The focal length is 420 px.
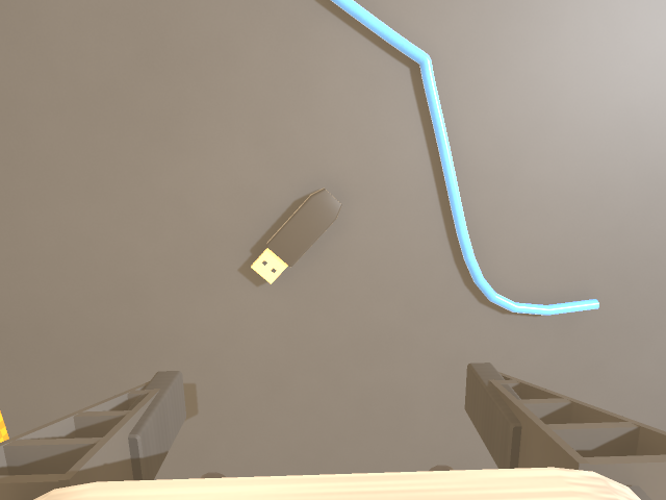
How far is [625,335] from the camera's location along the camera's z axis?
0.703ft

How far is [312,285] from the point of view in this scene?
0.650 feet

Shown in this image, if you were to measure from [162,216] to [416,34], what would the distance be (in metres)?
0.134

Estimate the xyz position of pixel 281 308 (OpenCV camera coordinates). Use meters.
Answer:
(-0.024, 0.028, 0.200)

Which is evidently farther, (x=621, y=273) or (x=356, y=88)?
(x=621, y=273)

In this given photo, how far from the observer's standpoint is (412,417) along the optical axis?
0.217 meters

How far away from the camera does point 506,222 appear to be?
197 millimetres

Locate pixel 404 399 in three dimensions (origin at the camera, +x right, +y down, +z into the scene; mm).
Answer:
(36, 76, 214)

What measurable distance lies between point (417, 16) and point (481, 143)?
0.196 feet

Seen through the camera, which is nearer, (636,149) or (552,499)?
(552,499)

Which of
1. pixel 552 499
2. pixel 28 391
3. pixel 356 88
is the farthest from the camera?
pixel 28 391

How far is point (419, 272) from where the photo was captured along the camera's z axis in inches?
7.87

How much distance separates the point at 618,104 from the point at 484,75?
0.063m

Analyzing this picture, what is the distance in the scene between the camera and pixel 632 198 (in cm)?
19.9

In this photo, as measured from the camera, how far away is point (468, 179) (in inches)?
7.54

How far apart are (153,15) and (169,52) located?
15 mm

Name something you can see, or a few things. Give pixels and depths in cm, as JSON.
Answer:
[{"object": "plug", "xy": [298, 234], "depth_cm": 18.5}]

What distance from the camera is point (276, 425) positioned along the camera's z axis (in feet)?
0.699
